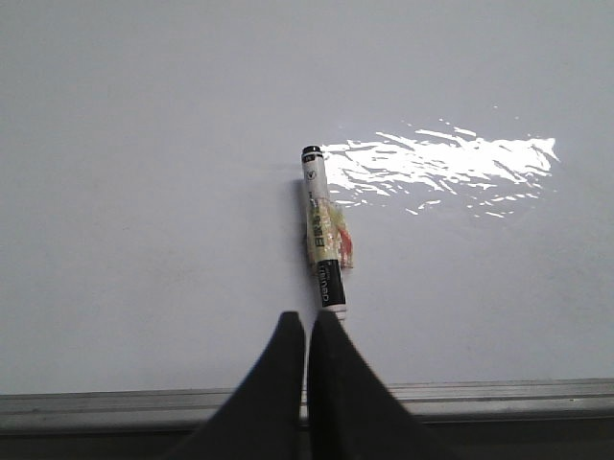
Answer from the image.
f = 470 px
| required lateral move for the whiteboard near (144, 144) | left |
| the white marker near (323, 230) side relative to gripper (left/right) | right |
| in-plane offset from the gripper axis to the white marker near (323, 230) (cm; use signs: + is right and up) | (1.3, -4.5) |
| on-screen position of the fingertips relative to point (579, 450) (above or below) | above |
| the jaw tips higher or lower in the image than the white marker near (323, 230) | lower |
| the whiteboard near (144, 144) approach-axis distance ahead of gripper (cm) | 24.7 |
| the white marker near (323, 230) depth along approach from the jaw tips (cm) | 17.8 |
